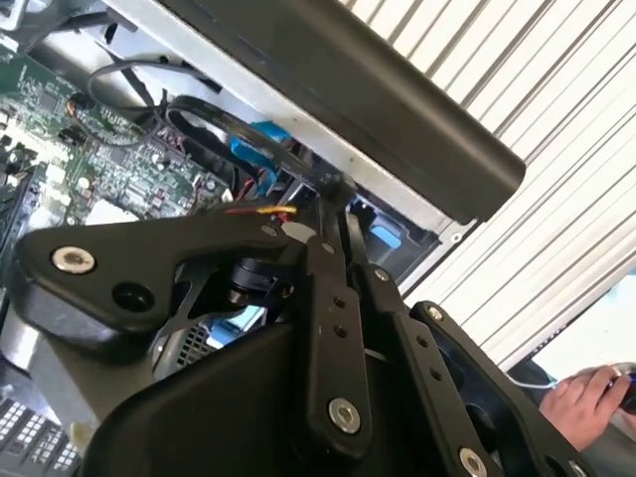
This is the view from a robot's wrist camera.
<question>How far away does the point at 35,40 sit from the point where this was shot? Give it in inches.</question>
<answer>6.6</answer>
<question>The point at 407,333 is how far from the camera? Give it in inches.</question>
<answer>3.7</answer>
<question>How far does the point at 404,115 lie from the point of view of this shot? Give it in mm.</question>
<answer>153</answer>
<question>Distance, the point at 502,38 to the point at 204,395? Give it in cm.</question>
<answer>33.6</answer>
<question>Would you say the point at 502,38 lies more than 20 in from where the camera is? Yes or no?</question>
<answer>No</answer>
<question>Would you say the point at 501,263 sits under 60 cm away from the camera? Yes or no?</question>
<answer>Yes</answer>
